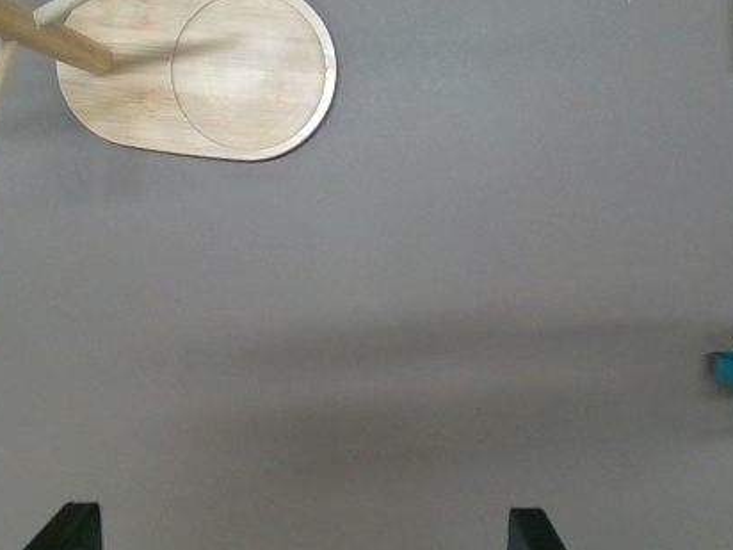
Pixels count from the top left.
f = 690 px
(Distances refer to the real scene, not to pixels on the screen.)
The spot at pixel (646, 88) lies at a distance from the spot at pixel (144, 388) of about 46.2 cm.
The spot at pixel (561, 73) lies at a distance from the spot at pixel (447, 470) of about 32.6 cm.
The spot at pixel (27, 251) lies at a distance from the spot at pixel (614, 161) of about 47.2 cm.
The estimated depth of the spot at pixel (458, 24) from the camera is 52.1 cm.
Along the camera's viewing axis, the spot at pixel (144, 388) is 56.5 cm out.
